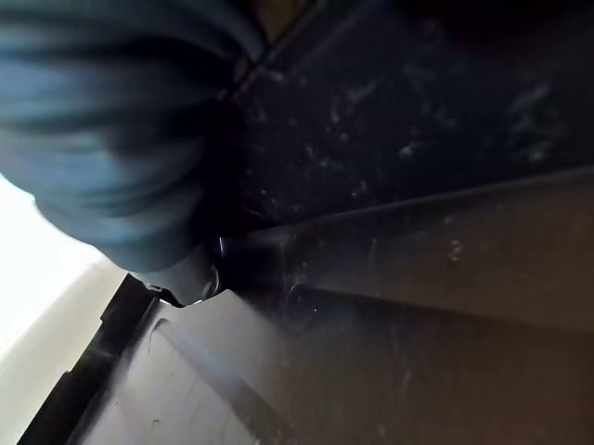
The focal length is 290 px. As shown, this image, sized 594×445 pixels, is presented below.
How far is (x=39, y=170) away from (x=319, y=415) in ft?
0.25

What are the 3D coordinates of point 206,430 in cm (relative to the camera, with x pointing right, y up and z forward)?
(-2.2, -5.5, 8.3)

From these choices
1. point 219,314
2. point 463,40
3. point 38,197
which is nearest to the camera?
point 463,40

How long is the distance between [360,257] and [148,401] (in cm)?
10.3

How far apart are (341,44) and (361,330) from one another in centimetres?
5.4

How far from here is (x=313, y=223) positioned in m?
0.08

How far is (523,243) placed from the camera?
47mm

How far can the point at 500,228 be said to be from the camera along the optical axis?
51 mm

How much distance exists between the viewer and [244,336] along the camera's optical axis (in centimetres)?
8.8

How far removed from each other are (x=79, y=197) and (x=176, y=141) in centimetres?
2.5

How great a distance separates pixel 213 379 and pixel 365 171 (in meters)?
0.07

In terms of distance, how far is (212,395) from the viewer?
0.09 meters

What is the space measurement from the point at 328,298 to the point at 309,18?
57 mm

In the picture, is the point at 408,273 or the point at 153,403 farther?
the point at 153,403

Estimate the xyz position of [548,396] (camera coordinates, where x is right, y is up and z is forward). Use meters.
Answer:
(0.035, -0.021, 0.038)

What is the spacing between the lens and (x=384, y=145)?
6.2 centimetres

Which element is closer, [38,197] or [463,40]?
[463,40]

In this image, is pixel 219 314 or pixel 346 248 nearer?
pixel 346 248

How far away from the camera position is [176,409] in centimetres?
9.8

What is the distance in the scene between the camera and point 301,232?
0.09 meters

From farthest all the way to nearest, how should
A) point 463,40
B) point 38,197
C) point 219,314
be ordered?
point 219,314, point 38,197, point 463,40

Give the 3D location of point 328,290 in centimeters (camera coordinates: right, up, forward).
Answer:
(1.1, -1.3, 7.2)

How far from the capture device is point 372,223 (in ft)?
0.23
